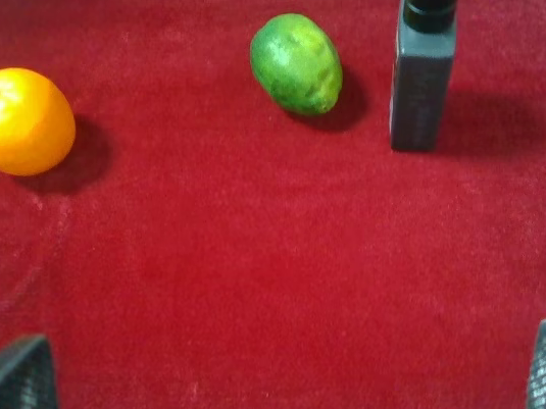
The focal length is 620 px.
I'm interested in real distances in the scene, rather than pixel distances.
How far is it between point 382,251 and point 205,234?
0.416 ft

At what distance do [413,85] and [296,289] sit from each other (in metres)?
0.156

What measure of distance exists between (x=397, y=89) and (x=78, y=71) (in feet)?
0.934

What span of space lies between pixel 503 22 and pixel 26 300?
43.4 cm

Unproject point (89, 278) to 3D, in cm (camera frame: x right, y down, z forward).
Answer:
(-13.0, 5.3, 44.2)

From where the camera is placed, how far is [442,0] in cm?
36.7

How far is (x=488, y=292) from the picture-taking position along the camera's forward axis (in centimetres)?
40.8

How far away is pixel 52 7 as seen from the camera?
587 millimetres

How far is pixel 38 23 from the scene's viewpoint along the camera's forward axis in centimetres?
57.8

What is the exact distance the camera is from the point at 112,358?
1.351 ft

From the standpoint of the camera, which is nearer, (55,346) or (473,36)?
(55,346)

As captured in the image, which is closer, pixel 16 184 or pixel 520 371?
pixel 520 371

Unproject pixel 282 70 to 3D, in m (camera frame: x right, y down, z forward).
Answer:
(0.007, -0.098, 0.455)

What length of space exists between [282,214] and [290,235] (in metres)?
0.018

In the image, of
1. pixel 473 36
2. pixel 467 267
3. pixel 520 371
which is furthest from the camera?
pixel 473 36

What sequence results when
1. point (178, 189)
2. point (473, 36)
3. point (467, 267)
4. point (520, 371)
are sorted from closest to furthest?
1. point (520, 371)
2. point (467, 267)
3. point (178, 189)
4. point (473, 36)

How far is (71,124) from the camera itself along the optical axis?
1.580 ft

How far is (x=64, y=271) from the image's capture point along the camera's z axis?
0.447m

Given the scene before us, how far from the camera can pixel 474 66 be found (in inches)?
19.83

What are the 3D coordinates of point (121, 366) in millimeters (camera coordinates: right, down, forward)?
(-99, 106, 408)

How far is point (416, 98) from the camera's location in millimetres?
417

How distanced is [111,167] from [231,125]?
9.9 cm

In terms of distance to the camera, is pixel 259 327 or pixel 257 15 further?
pixel 257 15
